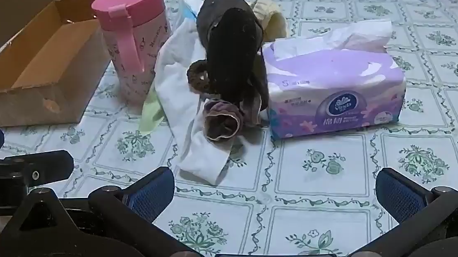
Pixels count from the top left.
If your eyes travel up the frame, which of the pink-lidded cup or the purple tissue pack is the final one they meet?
the pink-lidded cup
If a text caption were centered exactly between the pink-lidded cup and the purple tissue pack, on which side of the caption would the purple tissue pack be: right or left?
right
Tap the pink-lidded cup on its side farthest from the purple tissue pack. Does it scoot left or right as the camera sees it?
right
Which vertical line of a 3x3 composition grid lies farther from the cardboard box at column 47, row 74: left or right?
right
